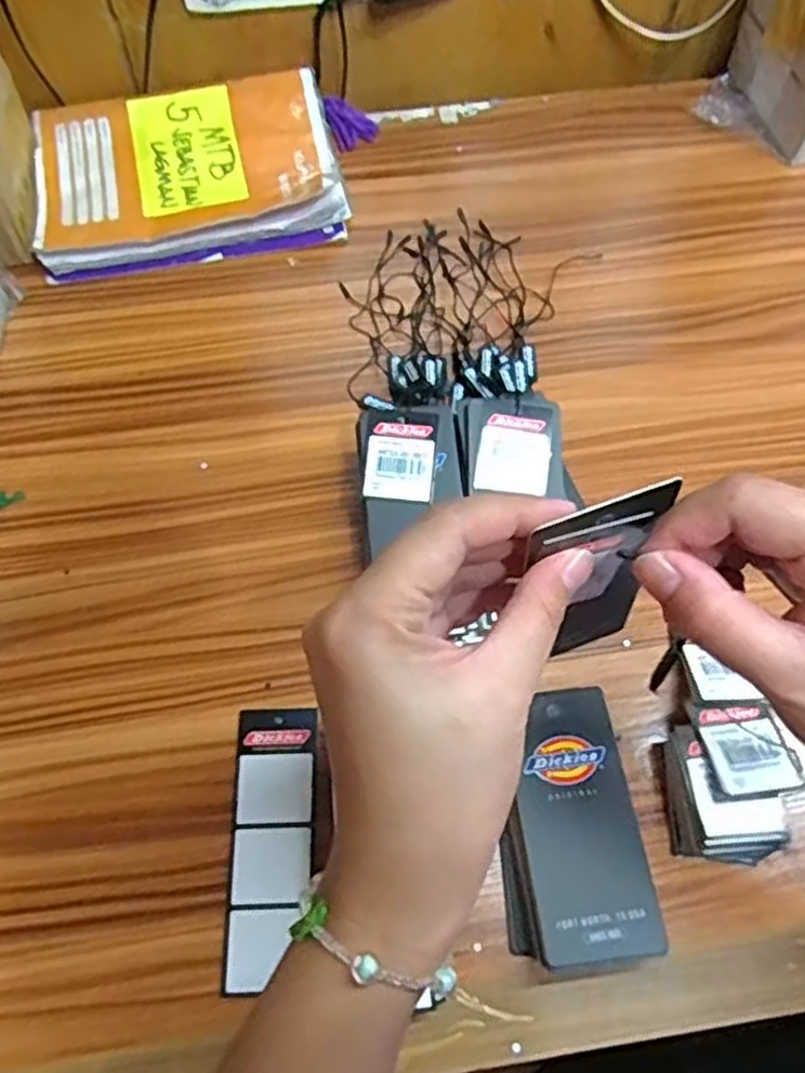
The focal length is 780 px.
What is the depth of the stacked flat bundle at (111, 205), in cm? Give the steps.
Opposite edges: (37, 203), (335, 154)
True size: about 21.1 cm
Apparent size = sqrt((335 - 37)^2 + (203 - 154)^2) = 302 px
Depth = focal length * true size / apparent size = 780 * 21.1 / 302 = 54.5 cm
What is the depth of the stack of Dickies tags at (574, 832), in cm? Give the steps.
Opposite edges: (539, 693), (607, 968)
True size: about 12.5 cm
Apparent size = sqrt((607 - 539)^2 + (968 - 693)^2) = 283 px
Depth = focal length * true size / apparent size = 780 * 12.5 / 283 = 34.5 cm
